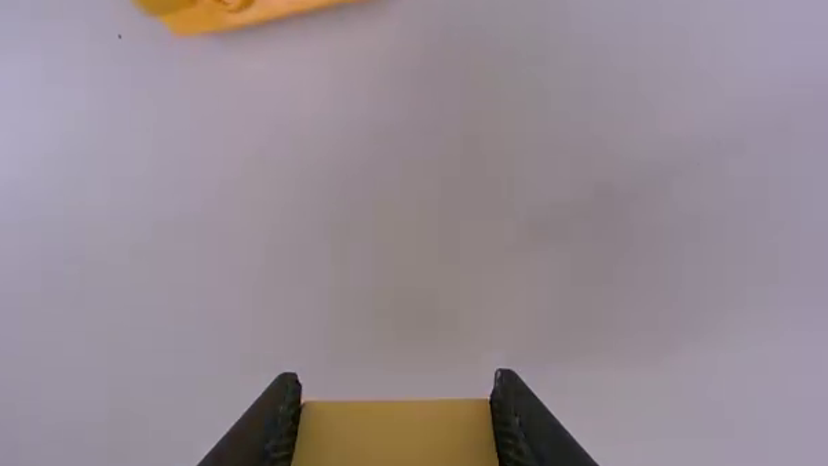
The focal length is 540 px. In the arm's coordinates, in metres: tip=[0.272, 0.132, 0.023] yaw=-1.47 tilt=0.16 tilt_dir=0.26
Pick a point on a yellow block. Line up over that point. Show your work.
Yellow block: pixel (394, 463)
Where the gripper would land: (399, 403)
Gap right in the image ≈ 0.000 m
Gap up in the image ≈ -0.002 m
Image right, in the arm's axes = (cos(yaw), sin(yaw)) = (cos(-1.47), sin(-1.47)) = (0.101, -0.995)
Image up, in the arm's axes = (-sin(yaw), cos(yaw)) = (0.995, 0.101)
Move = gap right · image right + gap up · image up = 0.000 · (0.101, -0.995) + (-0.002) · (0.995, 0.101) = (-0.002, 0.000) m
Goal = tip + move = (0.272, 0.132) + (-0.002, 0.000) = (0.270, 0.132) m
Length of the move = √((-0.002)² + 0.000²) = 0.002 m
Lined up to begin with (within 0.02 m)? 0.002 < 0.02, so yes
